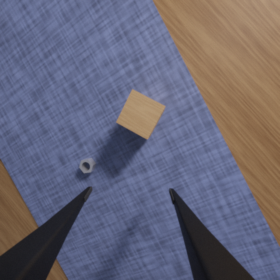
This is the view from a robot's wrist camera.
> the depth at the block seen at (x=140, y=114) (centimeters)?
11.5 cm.
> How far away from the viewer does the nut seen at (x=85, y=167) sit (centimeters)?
16.1 cm.
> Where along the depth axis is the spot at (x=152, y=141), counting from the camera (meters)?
0.149 m.
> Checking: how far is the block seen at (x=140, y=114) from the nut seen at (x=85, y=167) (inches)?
4.0 in.
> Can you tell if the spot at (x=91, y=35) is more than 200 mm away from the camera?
No.
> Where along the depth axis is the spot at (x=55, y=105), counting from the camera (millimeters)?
162 mm.
